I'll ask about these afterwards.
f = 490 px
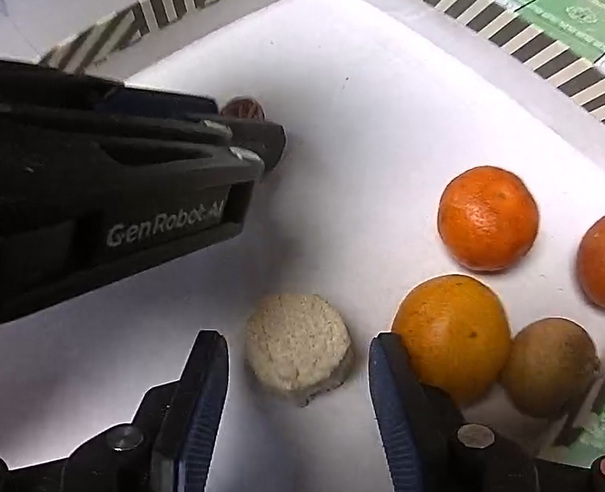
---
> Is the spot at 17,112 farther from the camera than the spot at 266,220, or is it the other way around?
the spot at 266,220
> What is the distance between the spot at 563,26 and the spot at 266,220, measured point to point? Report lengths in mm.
209 mm
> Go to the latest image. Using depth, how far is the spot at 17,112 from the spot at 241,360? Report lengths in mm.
93 mm
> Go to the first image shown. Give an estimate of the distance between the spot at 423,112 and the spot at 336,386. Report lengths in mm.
114 mm
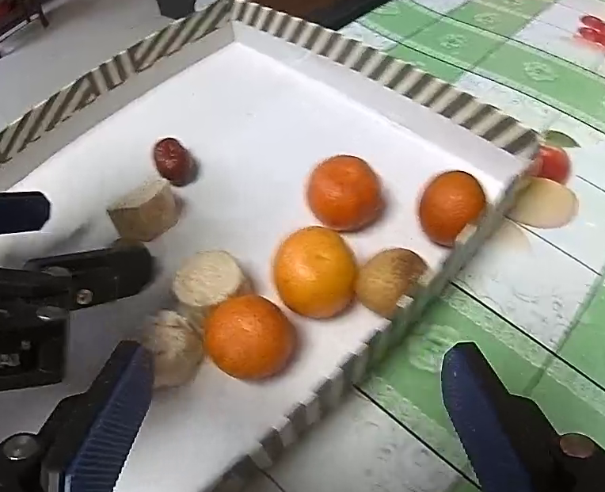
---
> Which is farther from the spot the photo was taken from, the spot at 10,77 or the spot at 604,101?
the spot at 10,77
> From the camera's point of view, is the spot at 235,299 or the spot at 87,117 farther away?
the spot at 87,117
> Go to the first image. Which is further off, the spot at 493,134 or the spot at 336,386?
the spot at 493,134
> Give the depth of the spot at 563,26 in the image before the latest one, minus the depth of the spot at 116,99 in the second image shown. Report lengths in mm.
-47 mm
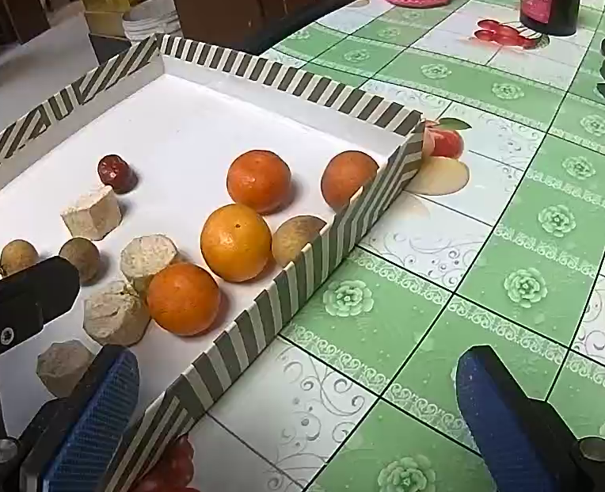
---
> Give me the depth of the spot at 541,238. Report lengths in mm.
222 mm
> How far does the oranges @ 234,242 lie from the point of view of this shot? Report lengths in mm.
207 mm
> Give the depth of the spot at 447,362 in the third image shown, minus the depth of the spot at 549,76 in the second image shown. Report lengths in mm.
-90 mm
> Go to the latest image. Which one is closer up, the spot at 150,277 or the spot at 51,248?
the spot at 150,277
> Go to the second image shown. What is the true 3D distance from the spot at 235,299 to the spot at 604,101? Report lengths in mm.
254 mm
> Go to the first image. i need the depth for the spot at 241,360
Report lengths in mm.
142 mm
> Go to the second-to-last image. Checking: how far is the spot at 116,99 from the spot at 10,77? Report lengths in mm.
2560 mm
